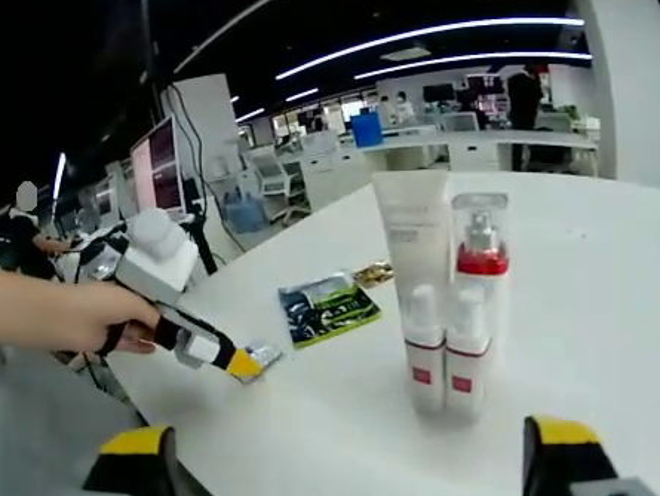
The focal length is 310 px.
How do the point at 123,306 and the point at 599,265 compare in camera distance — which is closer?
the point at 123,306

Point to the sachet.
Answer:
[264, 357]

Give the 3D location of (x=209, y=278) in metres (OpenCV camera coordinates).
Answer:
(-0.266, 0.062, 0.653)

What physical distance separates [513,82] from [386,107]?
93.61 inches

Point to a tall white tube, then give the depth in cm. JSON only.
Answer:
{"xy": [411, 245], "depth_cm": 22.1}

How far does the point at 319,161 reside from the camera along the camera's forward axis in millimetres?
3037

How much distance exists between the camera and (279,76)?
4875 millimetres

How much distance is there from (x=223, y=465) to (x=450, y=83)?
5525 millimetres

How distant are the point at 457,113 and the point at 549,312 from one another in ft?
11.730

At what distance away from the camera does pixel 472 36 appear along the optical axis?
13.041 feet

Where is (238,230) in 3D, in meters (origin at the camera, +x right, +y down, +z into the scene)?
(-1.129, -0.227, 3.730)

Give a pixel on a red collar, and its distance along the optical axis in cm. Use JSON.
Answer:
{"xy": [478, 260], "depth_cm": 19.1}

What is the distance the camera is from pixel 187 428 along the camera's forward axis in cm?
26.5

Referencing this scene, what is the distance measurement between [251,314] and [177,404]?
18.8 centimetres

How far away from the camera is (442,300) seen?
0.188 meters

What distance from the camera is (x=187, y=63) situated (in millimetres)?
3479

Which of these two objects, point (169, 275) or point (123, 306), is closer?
point (123, 306)

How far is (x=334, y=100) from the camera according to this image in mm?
5113

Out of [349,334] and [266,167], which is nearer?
[349,334]

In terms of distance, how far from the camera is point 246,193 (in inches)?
148.56
